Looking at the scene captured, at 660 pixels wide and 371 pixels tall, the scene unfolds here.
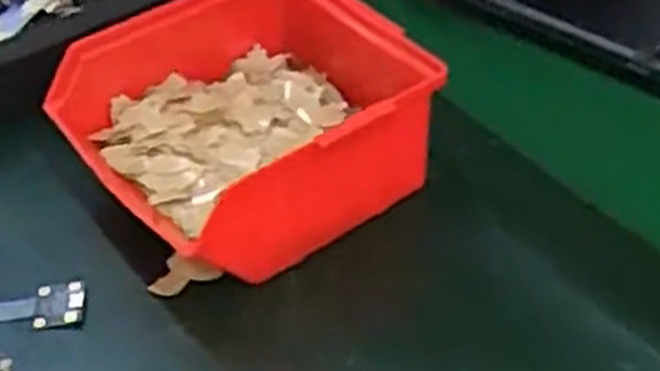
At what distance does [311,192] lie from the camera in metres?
0.398

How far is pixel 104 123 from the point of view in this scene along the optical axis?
457 mm

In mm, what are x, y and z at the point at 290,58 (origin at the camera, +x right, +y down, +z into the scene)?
(-19, -62, 493)

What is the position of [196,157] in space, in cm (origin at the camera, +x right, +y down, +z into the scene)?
(-5.8, -1.2, 43.9)

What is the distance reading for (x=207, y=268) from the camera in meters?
0.420

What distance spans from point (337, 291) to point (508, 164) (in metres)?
0.104

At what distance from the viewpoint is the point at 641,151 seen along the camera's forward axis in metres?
0.597

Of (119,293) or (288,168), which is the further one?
(119,293)

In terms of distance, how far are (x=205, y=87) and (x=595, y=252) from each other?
0.620 feet

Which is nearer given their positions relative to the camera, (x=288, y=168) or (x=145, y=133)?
(x=288, y=168)

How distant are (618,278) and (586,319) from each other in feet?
0.093

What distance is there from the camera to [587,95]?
0.589 meters

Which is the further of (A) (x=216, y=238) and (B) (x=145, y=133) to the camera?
(B) (x=145, y=133)

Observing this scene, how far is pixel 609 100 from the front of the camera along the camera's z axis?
0.588m

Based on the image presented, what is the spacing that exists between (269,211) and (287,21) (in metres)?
0.125

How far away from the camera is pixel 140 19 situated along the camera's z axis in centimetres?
44.5

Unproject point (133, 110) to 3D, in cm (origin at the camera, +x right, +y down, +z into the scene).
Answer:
(-8.8, -3.4, 45.4)

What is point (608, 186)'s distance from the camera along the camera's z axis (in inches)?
24.08

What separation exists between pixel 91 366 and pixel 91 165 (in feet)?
0.286

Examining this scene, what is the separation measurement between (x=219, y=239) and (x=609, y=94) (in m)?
0.291

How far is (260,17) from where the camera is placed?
0.478 m
